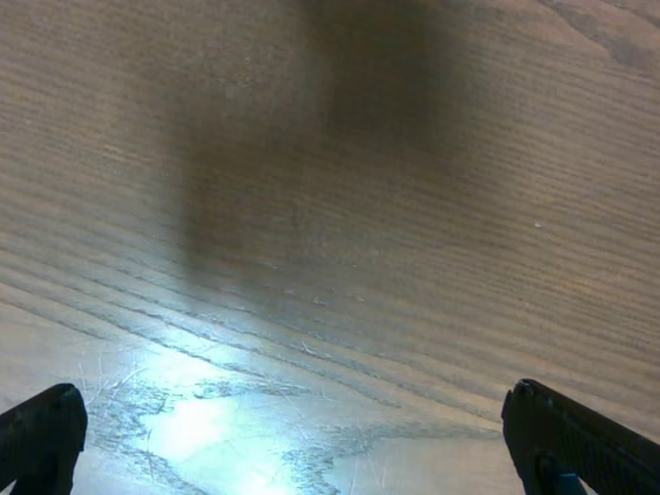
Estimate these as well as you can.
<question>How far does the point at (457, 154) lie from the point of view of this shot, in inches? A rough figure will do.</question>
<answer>Approx. 8 in</answer>
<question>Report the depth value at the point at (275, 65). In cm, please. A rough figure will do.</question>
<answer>Approx. 19 cm</answer>
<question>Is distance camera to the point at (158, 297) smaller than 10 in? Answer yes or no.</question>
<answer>Yes</answer>
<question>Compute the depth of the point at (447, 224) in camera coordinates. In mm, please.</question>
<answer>Approx. 207 mm</answer>
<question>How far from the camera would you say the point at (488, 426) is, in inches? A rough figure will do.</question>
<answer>Approx. 8 in</answer>
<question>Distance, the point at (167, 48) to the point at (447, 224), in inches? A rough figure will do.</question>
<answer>Approx. 6 in</answer>
